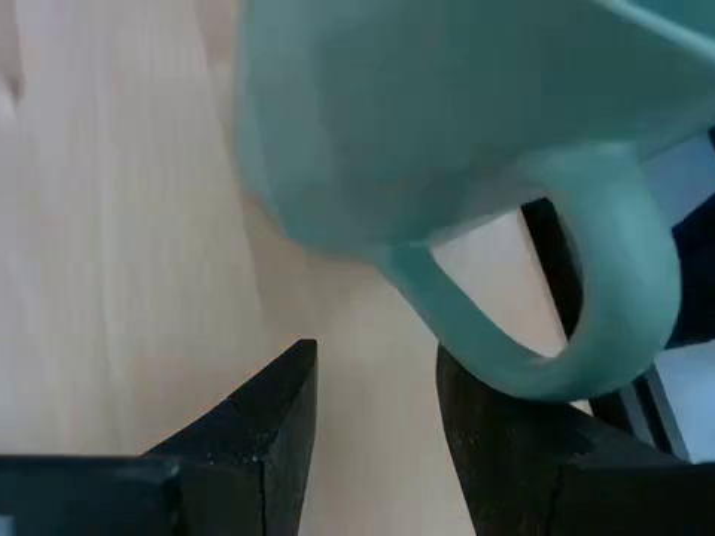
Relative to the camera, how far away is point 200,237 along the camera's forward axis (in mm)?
126

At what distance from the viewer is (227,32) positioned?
14.6 centimetres

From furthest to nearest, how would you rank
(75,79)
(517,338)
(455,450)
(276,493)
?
(517,338)
(75,79)
(455,450)
(276,493)

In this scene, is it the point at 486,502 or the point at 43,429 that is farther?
the point at 43,429

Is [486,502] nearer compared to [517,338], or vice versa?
[486,502]

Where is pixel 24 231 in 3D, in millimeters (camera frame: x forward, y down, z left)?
(111, -9, 80)

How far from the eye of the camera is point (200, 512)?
0.125 feet

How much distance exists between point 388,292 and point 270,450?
85mm

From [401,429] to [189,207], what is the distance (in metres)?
0.083

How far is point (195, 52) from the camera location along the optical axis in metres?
0.140

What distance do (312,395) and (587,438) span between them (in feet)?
0.155

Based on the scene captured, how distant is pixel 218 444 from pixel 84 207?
0.086m

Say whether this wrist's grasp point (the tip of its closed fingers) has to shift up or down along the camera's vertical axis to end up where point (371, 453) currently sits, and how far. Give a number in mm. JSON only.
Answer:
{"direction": "down", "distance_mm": 29}

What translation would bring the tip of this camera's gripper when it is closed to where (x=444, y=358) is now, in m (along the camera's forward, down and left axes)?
(-0.009, -0.002, -0.014)

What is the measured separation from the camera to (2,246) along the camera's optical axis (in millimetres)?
108

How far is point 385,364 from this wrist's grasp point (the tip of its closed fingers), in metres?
0.026

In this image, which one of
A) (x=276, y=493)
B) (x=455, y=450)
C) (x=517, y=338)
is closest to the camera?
(x=276, y=493)

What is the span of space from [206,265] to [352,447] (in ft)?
0.200

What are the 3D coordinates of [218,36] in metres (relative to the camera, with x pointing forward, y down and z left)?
(0.145, -0.071, 0.043)

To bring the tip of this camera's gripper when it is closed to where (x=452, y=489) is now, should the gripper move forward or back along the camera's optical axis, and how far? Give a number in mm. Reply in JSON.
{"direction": "forward", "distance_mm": 22}

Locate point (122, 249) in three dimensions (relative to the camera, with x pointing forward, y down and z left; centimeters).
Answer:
(11.8, -0.5, 5.9)

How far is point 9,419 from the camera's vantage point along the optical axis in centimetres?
9.9

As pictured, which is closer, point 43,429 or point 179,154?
point 43,429

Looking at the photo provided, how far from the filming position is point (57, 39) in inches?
4.98

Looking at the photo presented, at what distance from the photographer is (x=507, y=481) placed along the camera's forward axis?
0.240ft

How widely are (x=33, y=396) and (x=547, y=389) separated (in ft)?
0.344

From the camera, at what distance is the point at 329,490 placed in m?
0.120
